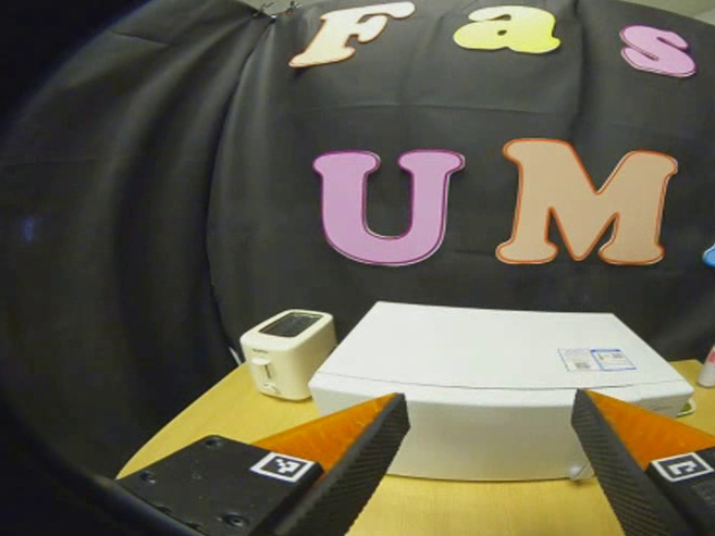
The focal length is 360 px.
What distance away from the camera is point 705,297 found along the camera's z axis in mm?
432

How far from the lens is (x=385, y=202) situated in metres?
0.67

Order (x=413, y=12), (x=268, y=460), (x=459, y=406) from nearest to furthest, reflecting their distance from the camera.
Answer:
1. (x=268, y=460)
2. (x=459, y=406)
3. (x=413, y=12)

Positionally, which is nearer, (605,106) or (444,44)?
(605,106)

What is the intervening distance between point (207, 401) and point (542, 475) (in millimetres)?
600

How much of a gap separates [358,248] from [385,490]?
0.49 m

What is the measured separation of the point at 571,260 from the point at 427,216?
0.29 meters

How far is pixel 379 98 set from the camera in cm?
64.0

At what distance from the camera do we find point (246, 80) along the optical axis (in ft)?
2.43

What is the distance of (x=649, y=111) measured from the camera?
0.44 metres

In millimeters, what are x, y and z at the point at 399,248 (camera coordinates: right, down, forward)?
(81, -42, 662)

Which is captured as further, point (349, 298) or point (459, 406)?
point (349, 298)

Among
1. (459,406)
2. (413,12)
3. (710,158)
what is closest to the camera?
(459,406)

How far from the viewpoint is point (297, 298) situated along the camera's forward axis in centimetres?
77.3

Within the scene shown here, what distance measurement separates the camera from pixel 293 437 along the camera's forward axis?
11.0 cm

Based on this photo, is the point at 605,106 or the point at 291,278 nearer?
the point at 605,106

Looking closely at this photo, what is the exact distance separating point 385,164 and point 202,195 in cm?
45.6

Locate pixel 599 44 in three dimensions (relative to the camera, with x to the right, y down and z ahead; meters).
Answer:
(0.445, -0.561, 0.456)

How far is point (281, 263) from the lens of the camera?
2.536ft

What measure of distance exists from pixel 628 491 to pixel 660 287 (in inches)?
26.35

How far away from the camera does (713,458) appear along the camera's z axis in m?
0.04

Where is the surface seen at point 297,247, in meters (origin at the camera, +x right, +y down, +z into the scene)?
(-0.133, -0.049, 0.755)

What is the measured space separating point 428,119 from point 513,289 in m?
0.41
